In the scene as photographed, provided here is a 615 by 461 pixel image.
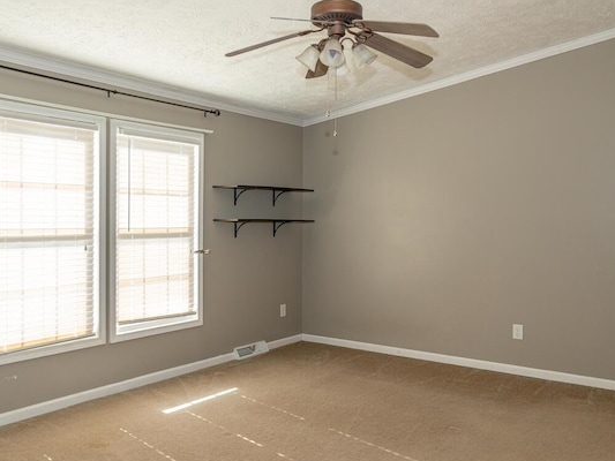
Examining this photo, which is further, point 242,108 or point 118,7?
point 242,108

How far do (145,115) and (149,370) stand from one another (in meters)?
2.11

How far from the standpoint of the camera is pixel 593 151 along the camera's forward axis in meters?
3.73

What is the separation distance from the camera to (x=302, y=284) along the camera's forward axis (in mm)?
5573

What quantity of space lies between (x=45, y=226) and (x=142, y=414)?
1.48 m

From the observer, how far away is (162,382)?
407 cm

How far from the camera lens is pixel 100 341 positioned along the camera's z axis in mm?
3728

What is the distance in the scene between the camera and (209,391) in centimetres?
383

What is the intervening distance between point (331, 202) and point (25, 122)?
2996mm

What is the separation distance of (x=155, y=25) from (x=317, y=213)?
2858 mm

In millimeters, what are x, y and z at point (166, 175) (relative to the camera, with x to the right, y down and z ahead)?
(-1211, -470, 4230)

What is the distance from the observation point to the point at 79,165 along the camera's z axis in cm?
362

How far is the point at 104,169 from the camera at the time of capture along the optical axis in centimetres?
375

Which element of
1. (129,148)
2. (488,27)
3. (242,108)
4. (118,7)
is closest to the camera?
(118,7)

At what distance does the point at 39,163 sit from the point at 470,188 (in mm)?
3418

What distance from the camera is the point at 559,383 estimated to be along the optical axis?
12.6 feet

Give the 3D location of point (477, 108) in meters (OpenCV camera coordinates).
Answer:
(1.46, -1.05, 4.31)

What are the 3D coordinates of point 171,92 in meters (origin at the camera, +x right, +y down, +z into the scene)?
(-1.17, -1.19, 4.25)

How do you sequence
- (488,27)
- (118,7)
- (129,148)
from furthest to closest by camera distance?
(129,148) → (488,27) → (118,7)

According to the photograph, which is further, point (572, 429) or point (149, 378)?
point (149, 378)

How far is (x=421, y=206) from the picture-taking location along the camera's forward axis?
15.3ft

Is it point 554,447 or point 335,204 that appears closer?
point 554,447

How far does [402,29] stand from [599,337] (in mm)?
2850
